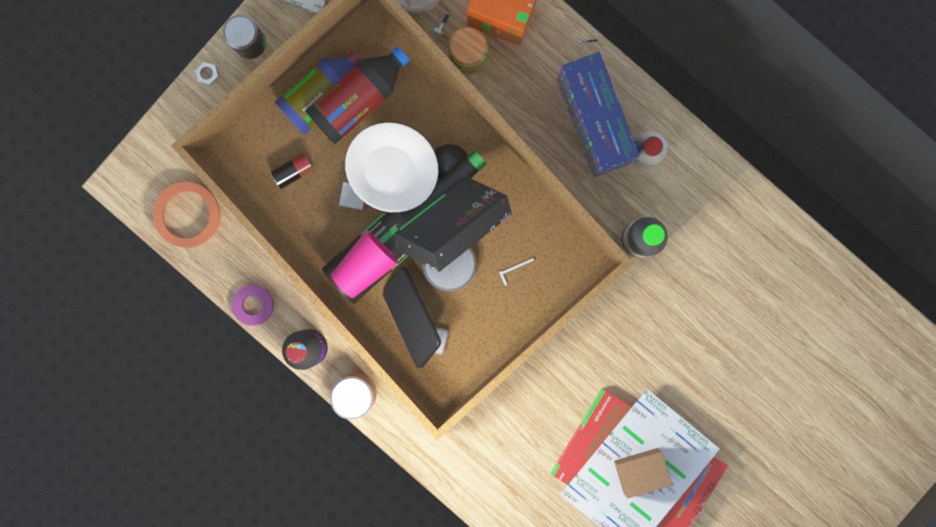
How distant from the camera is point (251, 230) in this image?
2.845 meters

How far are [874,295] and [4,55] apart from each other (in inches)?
69.39

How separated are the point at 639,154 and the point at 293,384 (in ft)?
3.498

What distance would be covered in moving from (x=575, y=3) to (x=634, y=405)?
3.376 feet

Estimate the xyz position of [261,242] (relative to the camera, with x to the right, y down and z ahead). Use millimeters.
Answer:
(-312, -31, 2845)

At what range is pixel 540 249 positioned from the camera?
3.012 metres

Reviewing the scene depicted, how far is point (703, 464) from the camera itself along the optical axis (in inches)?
116.77

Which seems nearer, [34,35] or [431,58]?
[431,58]

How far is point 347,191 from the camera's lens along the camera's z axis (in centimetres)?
297.6

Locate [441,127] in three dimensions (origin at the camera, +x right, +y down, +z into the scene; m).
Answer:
(-0.043, -0.217, 3.015)

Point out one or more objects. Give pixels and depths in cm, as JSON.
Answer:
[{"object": "nut", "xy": [199, 73], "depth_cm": 300.2}]

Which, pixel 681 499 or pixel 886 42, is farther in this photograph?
pixel 886 42

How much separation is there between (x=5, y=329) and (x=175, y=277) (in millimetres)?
347

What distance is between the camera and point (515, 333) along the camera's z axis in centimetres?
301.0

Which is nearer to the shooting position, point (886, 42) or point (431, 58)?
point (431, 58)

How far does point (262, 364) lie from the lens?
12.107ft

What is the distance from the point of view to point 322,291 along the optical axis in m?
3.011

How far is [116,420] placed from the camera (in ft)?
12.102
